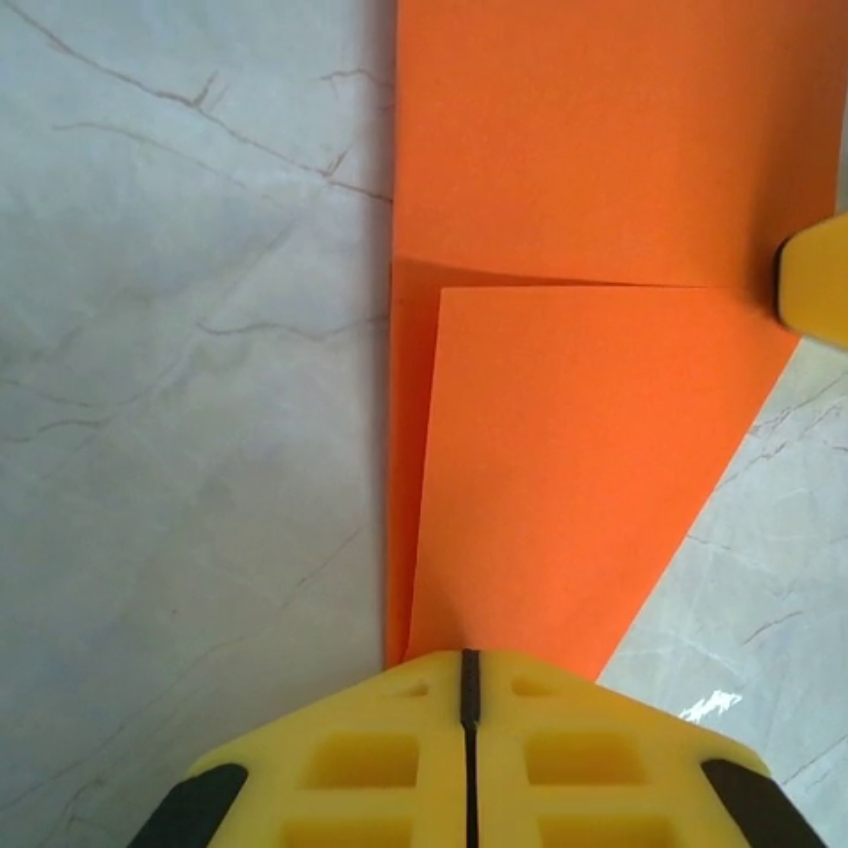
| left-right and up-down from the tool axis to the sheet @ <615, 177> | Right by 0.8 inches and up by 2.4 inches |
| remaining TCP advance to the sheet @ <615, 177> | 1.4 inches |
